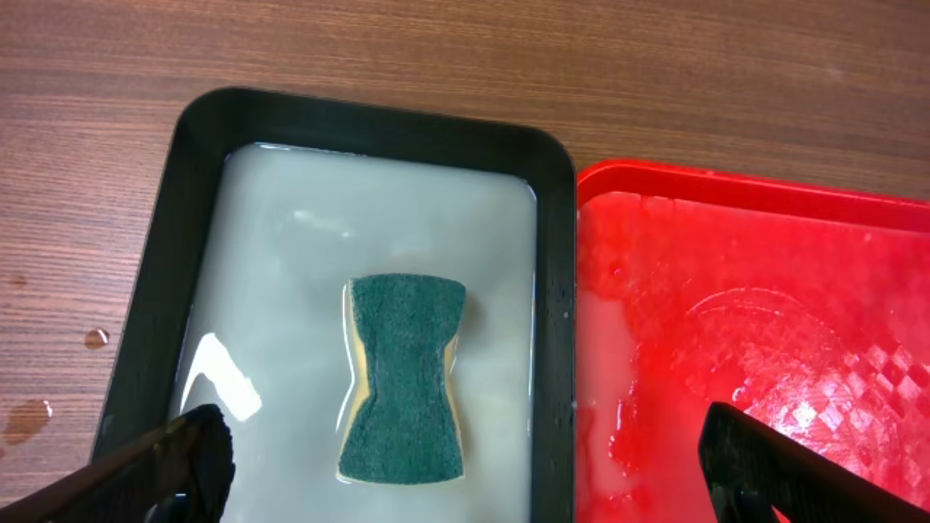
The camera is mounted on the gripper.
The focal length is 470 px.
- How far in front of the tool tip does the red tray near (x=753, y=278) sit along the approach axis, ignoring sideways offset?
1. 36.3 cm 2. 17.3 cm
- 2
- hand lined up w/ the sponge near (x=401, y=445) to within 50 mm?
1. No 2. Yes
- 1
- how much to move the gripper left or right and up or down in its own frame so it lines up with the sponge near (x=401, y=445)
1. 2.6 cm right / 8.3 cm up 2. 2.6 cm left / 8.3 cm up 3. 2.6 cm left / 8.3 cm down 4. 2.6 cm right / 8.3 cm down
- 3
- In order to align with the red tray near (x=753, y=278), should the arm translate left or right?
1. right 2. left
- 1
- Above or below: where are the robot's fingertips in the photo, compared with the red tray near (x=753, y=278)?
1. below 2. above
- 1
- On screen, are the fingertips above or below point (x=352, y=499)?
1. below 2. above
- 2
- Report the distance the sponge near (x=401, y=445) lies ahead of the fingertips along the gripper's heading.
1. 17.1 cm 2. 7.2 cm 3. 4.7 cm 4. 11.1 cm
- 2
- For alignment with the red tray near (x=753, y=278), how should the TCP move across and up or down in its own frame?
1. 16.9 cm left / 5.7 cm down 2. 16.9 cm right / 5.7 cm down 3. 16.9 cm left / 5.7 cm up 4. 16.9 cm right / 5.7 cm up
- 2
